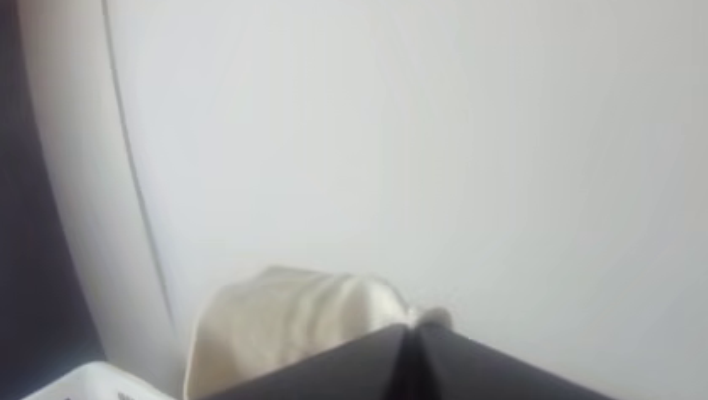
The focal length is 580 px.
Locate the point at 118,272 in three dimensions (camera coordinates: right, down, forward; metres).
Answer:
(-0.571, 0.175, 1.314)

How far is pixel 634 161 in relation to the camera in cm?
48.0

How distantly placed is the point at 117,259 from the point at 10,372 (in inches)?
22.29

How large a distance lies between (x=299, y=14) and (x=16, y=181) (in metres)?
1.15

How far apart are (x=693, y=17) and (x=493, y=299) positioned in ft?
1.22

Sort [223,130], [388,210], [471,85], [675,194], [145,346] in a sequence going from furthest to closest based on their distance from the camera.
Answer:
[145,346] → [223,130] → [388,210] → [471,85] → [675,194]

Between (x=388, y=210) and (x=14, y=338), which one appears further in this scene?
(x=14, y=338)

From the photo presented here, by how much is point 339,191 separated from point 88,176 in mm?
814

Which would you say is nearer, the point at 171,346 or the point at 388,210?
the point at 388,210

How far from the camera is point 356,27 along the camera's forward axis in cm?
64.2

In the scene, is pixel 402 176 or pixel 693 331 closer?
pixel 693 331

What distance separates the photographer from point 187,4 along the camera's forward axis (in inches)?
33.04

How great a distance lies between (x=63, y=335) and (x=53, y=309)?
0.09 m

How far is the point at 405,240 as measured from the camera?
2.273 feet

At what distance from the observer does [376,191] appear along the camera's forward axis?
0.70 metres

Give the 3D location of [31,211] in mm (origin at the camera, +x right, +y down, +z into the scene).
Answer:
(-920, 38, 1464)

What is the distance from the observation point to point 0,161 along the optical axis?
54.08 inches

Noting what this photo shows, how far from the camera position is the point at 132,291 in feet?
4.25

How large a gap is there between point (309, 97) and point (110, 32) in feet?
1.79

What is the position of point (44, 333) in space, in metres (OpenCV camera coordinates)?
(-0.922, 0.392, 1.508)

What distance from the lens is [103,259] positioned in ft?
4.47

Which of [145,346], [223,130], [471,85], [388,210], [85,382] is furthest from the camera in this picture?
[145,346]

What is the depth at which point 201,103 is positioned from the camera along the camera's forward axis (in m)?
0.88
